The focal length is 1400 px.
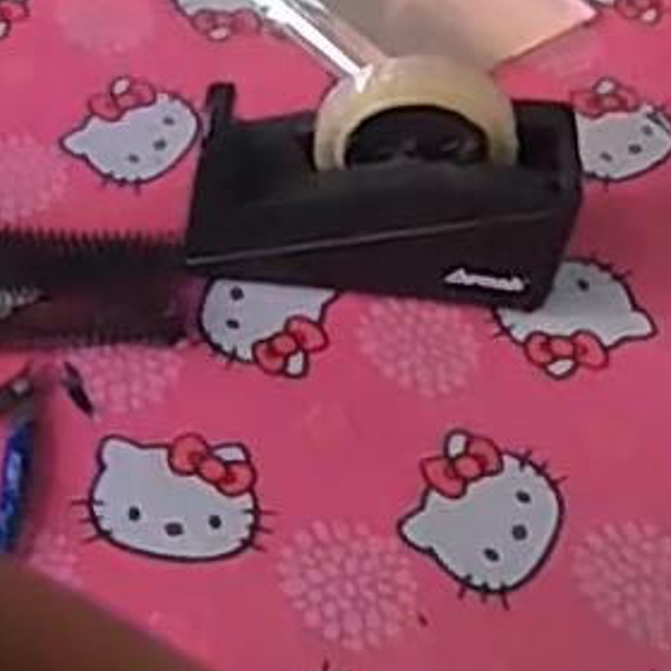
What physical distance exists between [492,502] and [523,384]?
0.081m

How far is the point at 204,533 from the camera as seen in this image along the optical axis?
2.287ft

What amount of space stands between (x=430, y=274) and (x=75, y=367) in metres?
0.202

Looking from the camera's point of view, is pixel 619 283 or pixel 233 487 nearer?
pixel 233 487

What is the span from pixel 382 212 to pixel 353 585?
200 mm

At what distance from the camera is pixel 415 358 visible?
779 mm

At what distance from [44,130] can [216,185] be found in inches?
6.02

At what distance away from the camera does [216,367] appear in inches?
30.03

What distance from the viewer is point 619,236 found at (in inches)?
33.30

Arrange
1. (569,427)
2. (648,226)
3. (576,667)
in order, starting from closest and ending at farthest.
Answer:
(576,667)
(569,427)
(648,226)

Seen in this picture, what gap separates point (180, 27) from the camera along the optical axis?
92.4 cm

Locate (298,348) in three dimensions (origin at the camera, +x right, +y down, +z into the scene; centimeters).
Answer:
(-2.1, 0.7, 77.4)

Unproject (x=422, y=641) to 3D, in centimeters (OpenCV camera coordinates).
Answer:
(4.1, 14.5, 67.4)

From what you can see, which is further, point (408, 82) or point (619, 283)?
point (619, 283)

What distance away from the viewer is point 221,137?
763mm

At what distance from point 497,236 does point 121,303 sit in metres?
0.208

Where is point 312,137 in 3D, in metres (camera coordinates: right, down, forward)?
(-0.012, -0.106, 0.757)

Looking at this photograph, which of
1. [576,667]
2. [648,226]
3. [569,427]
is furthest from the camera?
[648,226]

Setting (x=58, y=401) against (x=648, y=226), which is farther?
(x=648, y=226)

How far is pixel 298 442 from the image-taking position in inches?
29.11

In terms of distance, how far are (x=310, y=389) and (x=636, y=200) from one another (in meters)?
0.252

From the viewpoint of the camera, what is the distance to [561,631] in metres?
0.688

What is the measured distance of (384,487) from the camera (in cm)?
72.4
